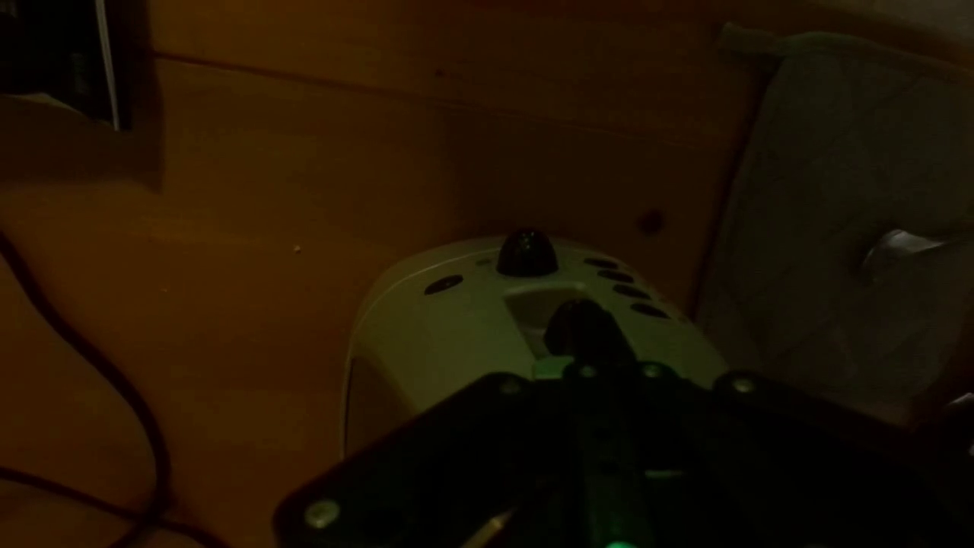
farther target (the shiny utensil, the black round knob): the shiny utensil
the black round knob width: 0.024 metres
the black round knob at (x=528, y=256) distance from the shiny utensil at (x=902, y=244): 0.263 metres
